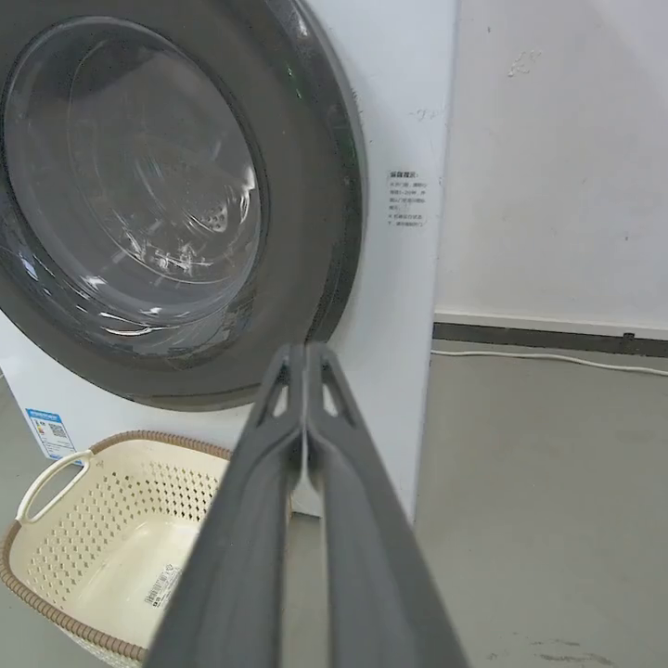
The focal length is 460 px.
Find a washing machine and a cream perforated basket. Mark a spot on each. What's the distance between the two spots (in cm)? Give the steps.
Washing machine: pixel (174, 151), depth ≈ 45.3 cm
Cream perforated basket: pixel (93, 555), depth ≈ 61.5 cm
Gap in the image plane ≈ 51.1 cm
Depth gap = 61.5 - 45.3 = 16.2 cm
Distance = sqrt(gap in the image plane^2 + depth gap^2) = sqrt(51.1^2 + 16.2^2) = 53.6 cm
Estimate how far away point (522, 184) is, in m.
0.82
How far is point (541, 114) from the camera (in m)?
0.76
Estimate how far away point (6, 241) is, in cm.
51.6
